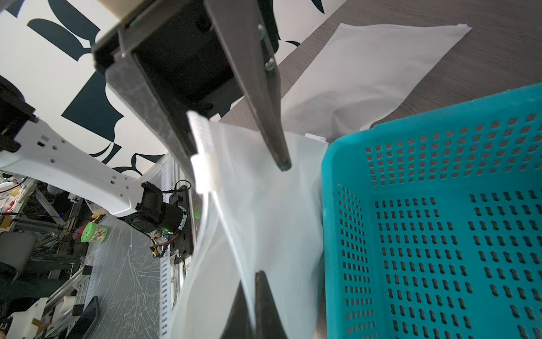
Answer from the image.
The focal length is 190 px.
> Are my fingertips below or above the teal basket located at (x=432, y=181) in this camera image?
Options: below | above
below
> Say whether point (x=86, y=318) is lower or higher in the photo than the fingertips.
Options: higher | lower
lower
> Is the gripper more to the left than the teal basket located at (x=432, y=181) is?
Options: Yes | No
Yes
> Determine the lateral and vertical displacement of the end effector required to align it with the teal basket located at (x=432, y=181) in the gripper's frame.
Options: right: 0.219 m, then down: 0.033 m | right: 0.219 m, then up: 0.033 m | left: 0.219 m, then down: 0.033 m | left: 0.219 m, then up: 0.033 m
right: 0.219 m, then down: 0.033 m
